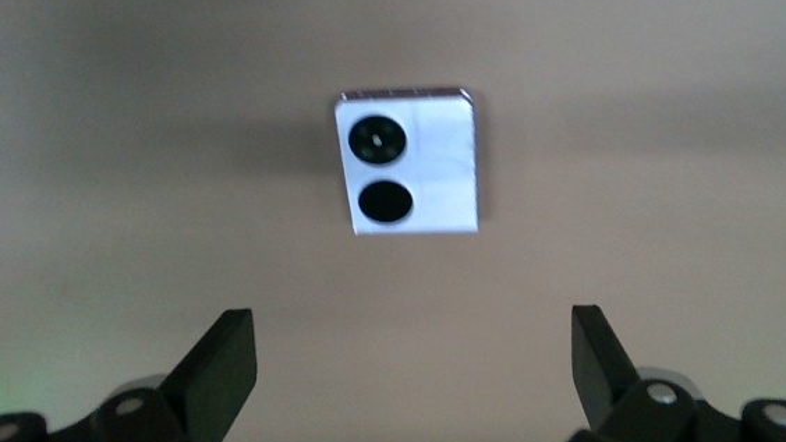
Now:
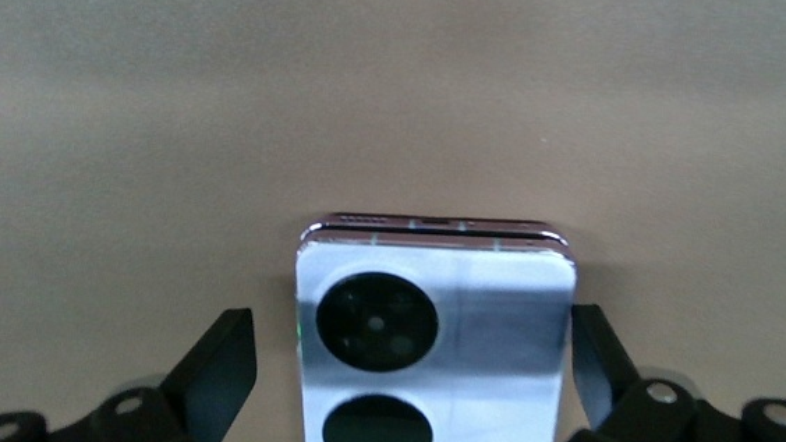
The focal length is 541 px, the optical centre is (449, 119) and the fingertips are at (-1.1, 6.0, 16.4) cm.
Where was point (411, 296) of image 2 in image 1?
[392, 125]
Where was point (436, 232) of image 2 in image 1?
[403, 95]
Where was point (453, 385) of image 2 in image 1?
[419, 171]
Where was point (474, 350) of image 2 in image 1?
[427, 152]
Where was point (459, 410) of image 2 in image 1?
[424, 185]
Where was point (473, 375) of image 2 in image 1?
[428, 165]
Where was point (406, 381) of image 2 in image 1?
[395, 170]
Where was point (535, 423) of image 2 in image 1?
[464, 191]
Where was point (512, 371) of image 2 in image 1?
[448, 163]
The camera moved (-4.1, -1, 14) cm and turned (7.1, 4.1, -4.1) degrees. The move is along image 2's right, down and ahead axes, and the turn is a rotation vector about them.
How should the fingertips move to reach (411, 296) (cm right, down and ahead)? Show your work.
In image 1: (392, 125)
Lens distortion: small
Without the rotation = (392, 125) rotated by (-7.1, -4.1, 4.1) degrees = (349, 187)
Parallax in y = 187 - 296 = -109 px
Pixels from centre = 187 - 119 = 68 px
Depth = (focal length * move down - pixels from centre * move ahead) / parallax = (541 * (-1) - 68 * 14) / (-109) = (-541 - 952) / (-109) = -1493 / (-109) = 13.7 cm
Right of the camera = (x - centre x) * depth / focal length = (411 - 449) * 13.7 / 541 = -1.0 cm
Down from the camera = (y - centre y) * depth / focal length = (296 - 119) * 13.7 / 541 = 4.5 cm
Offset = (right, down, depth) - fingertips = (-1.0, 4.5, 13.7) - (-1.1, 6.0, 16.4) = (0.1, -1.5, -2.7) cm
Between the fingers? maybe
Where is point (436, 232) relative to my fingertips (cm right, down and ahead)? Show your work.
In image 1: (403, 95)
Lens distortion: small
Without the rotation = (403, 95) rotated by (-7.1, -4.1, 4.1) degrees = (363, 158)
Parallax in y = 158 - 232 = -74 px
Pixels from centre = 158 - 119 = 39 px
Depth = (focal length * move down - pixels from centre * move ahead) / parallax = (541 * (-1) - 39 * 14) / (-74) = (-541 - 546) / (-74) = -1087 / (-74) = 14.7 cm
Right of the camera = (x - centre x) * depth / focal length = (436 - 449) * 14.7 / 541 = -0.4 cm
Down from the camera = (y - centre y) * depth / focal length = (232 - 119) * 14.7 / 541 = 3.1 cm
Offset = (right, down, depth) - fingertips = (-0.4, 3.1, 14.7) - (-1.1, 6.0, 16.4) = (0.7, -2.9, -1.7) cm
Between the fingers? no
